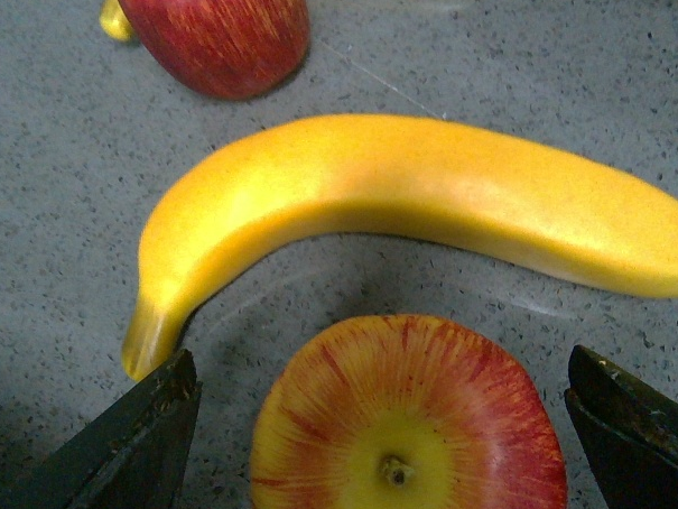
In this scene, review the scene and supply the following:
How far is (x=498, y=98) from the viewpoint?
187 mm

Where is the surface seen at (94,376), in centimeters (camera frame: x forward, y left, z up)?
(16.3, 9.1, -4.5)

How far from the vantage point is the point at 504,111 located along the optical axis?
184 millimetres

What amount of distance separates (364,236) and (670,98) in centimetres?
13.3

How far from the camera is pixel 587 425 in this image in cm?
9.1

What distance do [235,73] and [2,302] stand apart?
132mm

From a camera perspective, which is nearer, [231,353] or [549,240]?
[549,240]

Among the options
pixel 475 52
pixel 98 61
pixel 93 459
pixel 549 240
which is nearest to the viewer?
pixel 93 459

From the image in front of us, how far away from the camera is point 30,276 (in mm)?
180

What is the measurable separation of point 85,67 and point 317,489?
23.3 centimetres

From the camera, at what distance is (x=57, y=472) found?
0.199ft

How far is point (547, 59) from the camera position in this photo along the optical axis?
0.191m

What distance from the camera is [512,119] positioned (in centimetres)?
18.2

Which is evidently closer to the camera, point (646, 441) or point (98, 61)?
point (646, 441)

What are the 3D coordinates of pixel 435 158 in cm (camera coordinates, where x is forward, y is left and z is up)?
(14.1, -3.0, 3.0)

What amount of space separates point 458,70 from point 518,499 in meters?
0.170

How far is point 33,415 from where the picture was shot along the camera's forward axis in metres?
0.160

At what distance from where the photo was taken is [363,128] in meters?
0.147

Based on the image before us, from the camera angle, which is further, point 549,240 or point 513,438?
point 549,240

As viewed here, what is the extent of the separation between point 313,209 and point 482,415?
0.087m

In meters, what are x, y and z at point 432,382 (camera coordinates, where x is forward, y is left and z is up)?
(0.083, -0.017, -0.024)

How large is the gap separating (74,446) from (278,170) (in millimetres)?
102

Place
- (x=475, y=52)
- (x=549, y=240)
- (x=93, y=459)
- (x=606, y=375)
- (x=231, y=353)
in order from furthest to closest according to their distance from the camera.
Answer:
(x=475, y=52), (x=231, y=353), (x=549, y=240), (x=606, y=375), (x=93, y=459)
